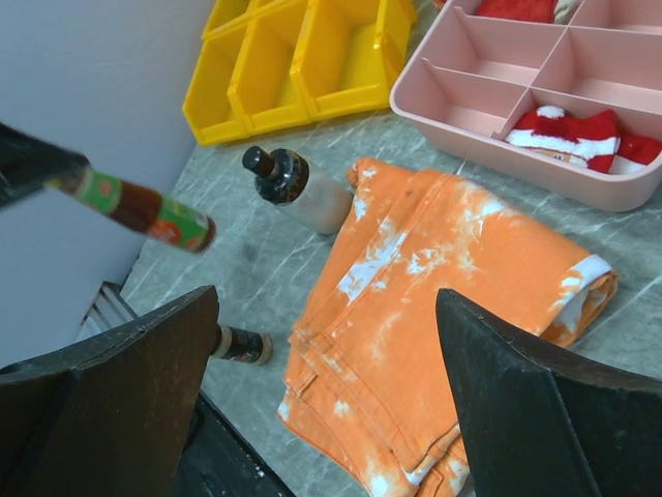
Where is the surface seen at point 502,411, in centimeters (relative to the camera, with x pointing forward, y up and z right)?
(8.6, -3.5, 3.5)

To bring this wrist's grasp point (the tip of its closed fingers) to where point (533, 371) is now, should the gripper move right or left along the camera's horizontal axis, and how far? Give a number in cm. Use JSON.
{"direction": "right", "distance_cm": 4.1}

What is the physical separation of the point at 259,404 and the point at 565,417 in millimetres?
464

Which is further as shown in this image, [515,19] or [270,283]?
[270,283]

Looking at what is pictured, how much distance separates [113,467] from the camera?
0.273ft

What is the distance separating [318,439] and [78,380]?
36.0 centimetres

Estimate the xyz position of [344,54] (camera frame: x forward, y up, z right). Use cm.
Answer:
(58.2, 27.5, 0.9)

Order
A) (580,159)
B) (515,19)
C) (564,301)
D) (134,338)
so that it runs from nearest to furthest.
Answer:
(134,338) < (564,301) < (580,159) < (515,19)

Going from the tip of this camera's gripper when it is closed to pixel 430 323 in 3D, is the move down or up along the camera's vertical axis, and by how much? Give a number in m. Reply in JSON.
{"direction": "down", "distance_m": 0.049}

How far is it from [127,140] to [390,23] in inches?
19.51

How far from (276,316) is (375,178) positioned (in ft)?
0.70

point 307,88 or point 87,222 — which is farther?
point 87,222

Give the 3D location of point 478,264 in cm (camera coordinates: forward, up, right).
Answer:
(34.5, -1.5, 11.8)

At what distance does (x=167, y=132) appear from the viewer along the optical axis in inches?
29.45

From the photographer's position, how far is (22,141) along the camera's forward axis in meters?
0.35

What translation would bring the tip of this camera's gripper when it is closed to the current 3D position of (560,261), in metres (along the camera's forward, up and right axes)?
(0.148, 0.007, 0.168)

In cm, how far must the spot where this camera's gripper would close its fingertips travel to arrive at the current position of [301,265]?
36.2

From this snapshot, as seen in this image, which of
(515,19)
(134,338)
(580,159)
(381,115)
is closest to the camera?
(134,338)

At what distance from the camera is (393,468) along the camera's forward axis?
0.33 meters

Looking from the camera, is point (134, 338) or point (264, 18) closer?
point (134, 338)

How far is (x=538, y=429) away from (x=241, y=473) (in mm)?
472

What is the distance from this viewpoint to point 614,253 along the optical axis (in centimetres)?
32.5

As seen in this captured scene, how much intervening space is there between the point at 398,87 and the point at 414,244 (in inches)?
6.12

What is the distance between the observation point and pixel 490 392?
0.09 m

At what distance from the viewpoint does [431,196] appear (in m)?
0.38

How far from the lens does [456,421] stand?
31.1 cm

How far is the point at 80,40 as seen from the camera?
24.01 inches
